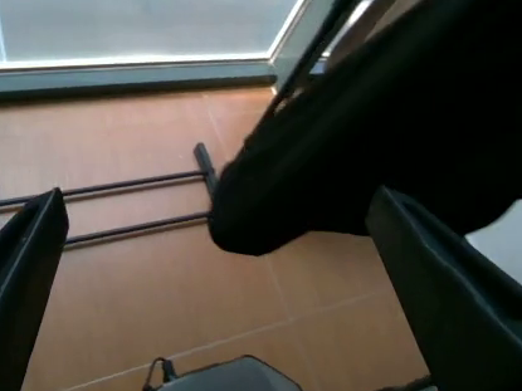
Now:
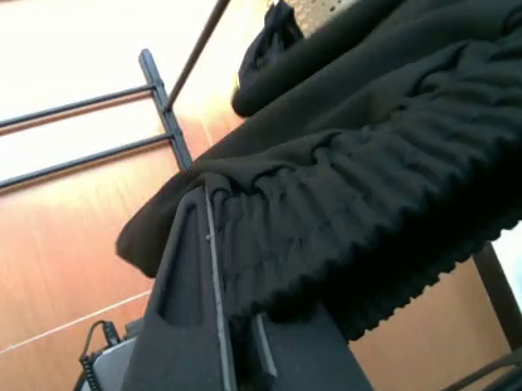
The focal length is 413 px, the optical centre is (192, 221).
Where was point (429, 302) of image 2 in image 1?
out of view
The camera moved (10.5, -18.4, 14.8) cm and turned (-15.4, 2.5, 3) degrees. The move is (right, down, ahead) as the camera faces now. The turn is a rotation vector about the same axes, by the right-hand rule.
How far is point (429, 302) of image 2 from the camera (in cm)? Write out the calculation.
In image 1: out of view, so can't triangulate
Depth by eye ≈ 153.5 cm
